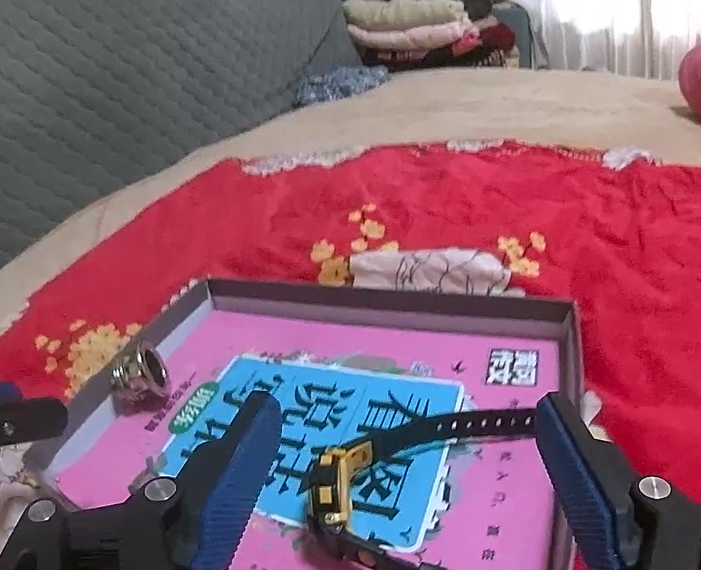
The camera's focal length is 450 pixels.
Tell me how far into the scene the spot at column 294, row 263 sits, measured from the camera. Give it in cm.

42.3

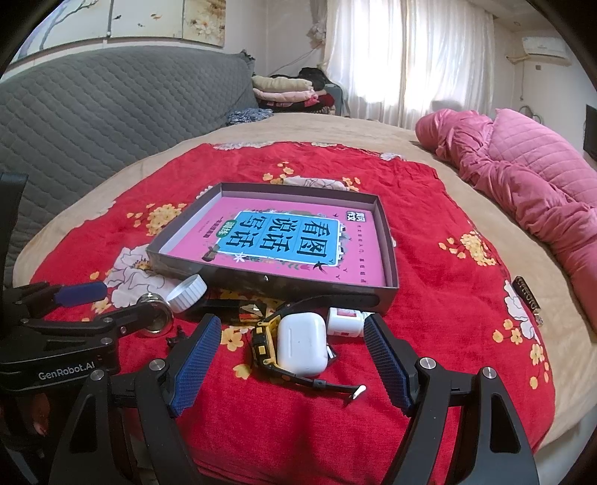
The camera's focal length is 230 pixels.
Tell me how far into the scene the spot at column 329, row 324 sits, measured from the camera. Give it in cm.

20.2

